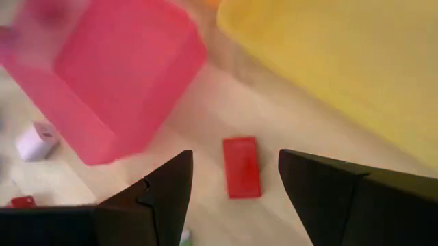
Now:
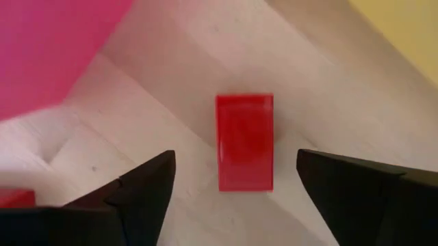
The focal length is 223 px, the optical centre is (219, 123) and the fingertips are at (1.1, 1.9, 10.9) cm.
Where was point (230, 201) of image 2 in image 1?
[236, 206]
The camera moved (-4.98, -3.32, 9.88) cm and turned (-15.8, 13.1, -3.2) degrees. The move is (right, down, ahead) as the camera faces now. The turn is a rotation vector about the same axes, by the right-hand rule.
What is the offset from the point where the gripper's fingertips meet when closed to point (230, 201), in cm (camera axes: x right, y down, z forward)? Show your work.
Same point in image 1: (236, 206)
Lens distortion: small
With the camera's turn undone = (236, 206) rotated by (15.8, -13.1, 3.2) degrees = (182, 141)
Shift in y = 141 - 201 = -60 px
Pixels from centre = 141 - 123 = 18 px
Depth = (focal length * move down - pixels from centre * move ahead) / shift = (223 * (-3.32) - 18 * 9.88) / (-60) = (-740.36 - 177.84) / (-60) = -918.2 / (-60) = 15.3 cm
Right of the camera = (x - centre x) * depth / focal length = (230 - 219) * 15.3 / 223 = 0.8 cm
Down from the camera = (y - centre y) * depth / focal length = (201 - 123) * 15.3 / 223 = 5.4 cm
Offset = (right, down, depth) - fingertips = (0.8, 5.4, 15.3) - (1.1, 1.9, 10.9) = (-0.3, 3.5, 4.4) cm
Would the fingertips close on that exact spot? no
